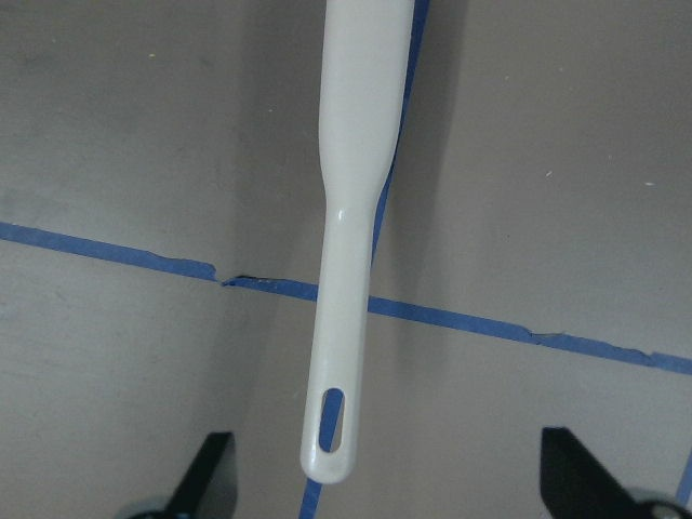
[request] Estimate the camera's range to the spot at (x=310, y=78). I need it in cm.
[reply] 27 cm
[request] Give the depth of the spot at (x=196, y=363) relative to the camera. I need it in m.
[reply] 0.30 m
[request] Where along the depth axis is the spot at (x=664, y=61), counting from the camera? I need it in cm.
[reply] 28 cm
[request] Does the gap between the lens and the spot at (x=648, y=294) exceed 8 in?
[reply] Yes
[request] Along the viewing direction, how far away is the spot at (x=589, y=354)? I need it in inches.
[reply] 12 in
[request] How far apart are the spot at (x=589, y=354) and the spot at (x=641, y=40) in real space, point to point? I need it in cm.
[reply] 18 cm
